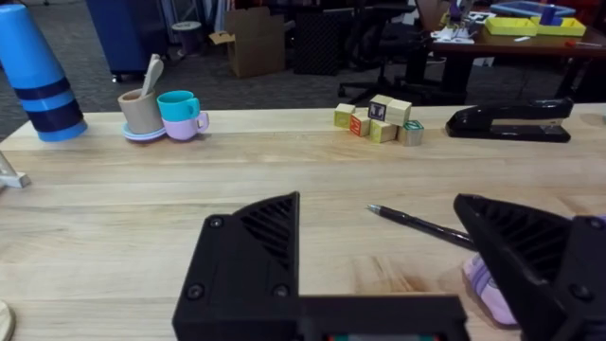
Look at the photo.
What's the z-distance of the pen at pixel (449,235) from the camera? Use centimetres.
38.5 centimetres, roughly.
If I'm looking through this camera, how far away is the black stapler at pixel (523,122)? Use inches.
About 21.6 inches from the camera.
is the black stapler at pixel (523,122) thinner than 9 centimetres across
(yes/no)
yes
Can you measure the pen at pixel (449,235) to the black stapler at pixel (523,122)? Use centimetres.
29.1 centimetres
